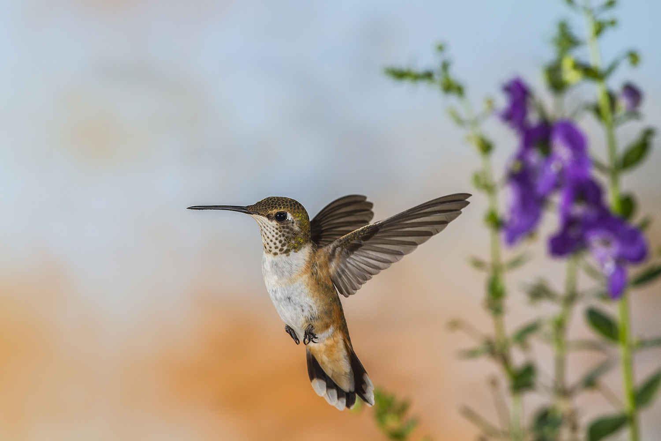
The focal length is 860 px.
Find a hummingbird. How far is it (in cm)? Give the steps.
Location: (333, 274)
Edges: (315, 391), (361, 195)
Size in the image = sqrt((361 - 315)^2 + (391 - 195)^2) = 201 px
Physical size ≈ 5.5 cm
Depth = focal length * physical size / size in the image = 860 * 5.5 / 201 = 23.5 cm
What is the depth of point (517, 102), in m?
0.176
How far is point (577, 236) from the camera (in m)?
0.166
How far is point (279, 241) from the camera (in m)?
0.224
